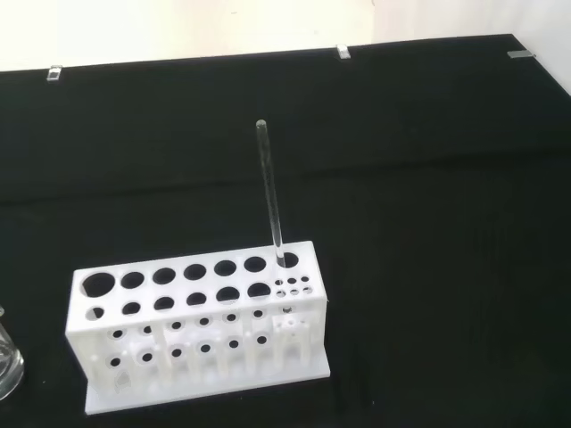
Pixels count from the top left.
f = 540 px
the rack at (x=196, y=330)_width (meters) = 0.132
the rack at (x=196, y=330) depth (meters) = 0.508
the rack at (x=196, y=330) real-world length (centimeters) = 22.9
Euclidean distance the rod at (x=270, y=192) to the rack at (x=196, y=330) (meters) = 0.153
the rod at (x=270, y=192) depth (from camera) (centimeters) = 45.9
